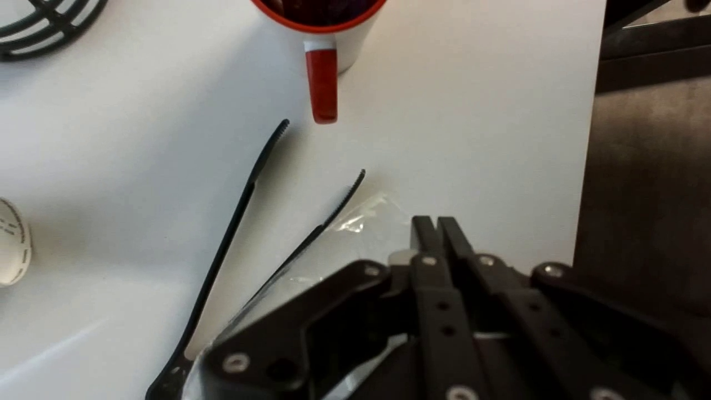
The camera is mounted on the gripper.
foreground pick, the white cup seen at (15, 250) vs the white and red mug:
the white and red mug
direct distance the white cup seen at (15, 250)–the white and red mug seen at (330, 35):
26.1 cm
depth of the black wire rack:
28.0 cm
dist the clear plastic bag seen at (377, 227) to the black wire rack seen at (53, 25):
26.9 cm
